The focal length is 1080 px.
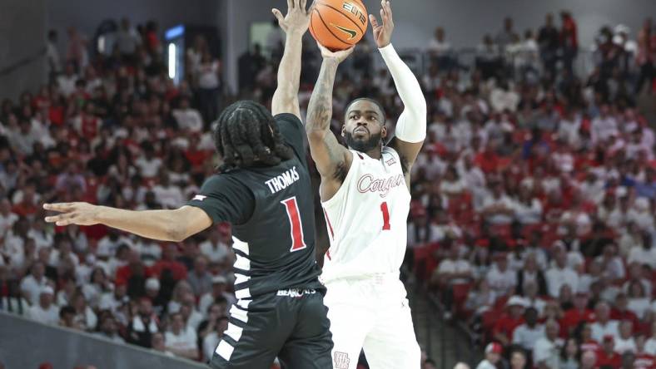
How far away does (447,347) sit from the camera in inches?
570

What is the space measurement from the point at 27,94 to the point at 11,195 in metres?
3.73

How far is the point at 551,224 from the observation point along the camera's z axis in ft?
55.3

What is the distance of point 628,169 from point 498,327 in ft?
19.6

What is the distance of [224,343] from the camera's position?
16.3 feet

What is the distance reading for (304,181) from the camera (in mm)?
5066

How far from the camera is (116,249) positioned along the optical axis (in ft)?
47.2

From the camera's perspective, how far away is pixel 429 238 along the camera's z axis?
16094mm

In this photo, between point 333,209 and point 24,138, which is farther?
point 24,138

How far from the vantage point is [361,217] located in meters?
6.30

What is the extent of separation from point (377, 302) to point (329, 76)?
1.33 meters

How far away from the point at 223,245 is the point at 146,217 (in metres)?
10.6

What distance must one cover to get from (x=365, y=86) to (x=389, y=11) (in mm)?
14358

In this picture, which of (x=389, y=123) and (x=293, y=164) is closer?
(x=293, y=164)

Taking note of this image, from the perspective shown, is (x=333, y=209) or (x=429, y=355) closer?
(x=333, y=209)

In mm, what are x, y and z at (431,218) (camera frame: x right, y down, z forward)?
(1591, 530, 16500)

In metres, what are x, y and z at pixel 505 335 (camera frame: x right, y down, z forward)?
(2.28, 1.94, 13.82)

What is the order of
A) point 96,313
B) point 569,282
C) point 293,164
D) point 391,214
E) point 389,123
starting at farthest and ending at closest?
point 389,123 → point 569,282 → point 96,313 → point 391,214 → point 293,164

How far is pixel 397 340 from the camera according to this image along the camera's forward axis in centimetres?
622

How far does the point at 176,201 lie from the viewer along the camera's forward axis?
51.9 feet

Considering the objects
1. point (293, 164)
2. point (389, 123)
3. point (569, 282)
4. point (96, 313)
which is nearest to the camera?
point (293, 164)

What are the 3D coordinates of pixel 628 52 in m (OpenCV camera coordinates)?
(6.52, -2.87, 23.36)

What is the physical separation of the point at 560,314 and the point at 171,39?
48.2ft
